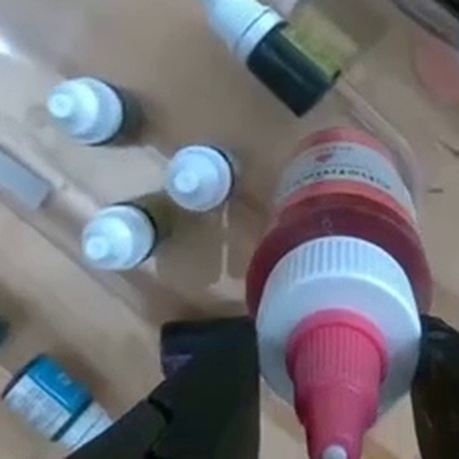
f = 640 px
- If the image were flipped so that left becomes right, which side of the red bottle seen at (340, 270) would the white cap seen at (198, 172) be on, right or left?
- Right.
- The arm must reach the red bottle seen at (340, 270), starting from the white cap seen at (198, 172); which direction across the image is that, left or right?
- Right.
